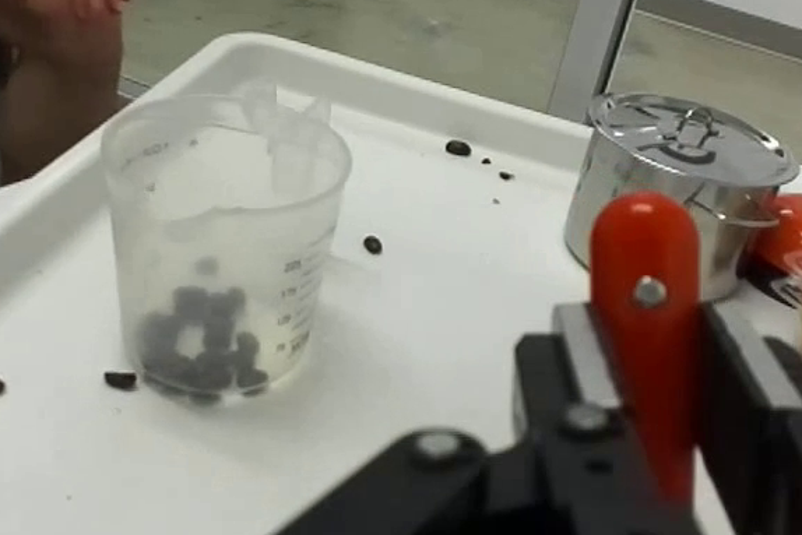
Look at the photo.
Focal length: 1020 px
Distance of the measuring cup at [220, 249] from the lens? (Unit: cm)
About 31.8 centimeters from the camera.

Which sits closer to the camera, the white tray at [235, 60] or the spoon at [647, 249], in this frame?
Looks like the spoon.

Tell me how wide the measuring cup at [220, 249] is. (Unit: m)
I'd estimate 0.071 meters.

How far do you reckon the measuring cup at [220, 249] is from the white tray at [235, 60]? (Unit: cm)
I'd say 26.1 centimeters.

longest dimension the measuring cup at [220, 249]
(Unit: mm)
close to 111 millimeters

